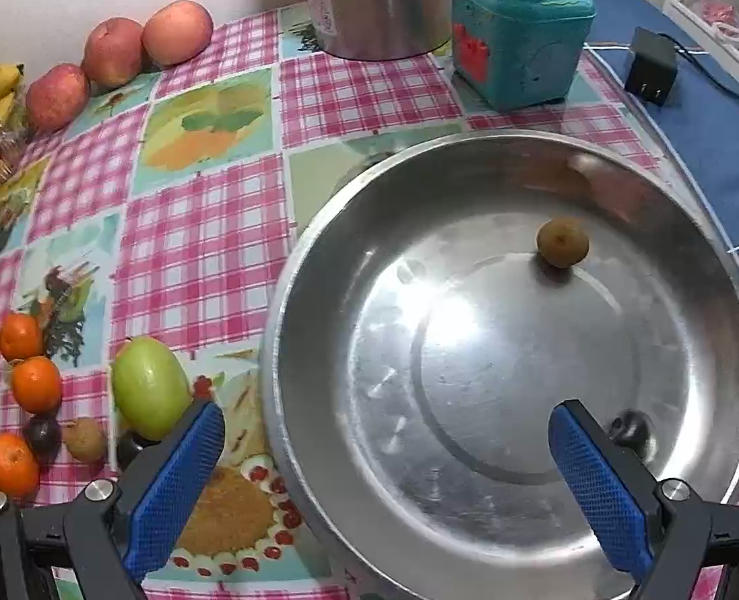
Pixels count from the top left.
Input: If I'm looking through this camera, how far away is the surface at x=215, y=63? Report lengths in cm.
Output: It's roughly 31.9 cm from the lens.
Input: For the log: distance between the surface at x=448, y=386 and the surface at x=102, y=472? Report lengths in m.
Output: They're about 0.191 m apart.
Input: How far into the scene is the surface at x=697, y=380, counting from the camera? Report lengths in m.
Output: The depth is 0.154 m.
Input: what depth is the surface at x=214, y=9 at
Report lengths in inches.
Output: Approximately 13.5 in.
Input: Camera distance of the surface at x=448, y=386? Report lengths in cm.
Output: Roughly 17.9 cm from the viewpoint.
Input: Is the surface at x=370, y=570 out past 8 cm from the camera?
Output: yep
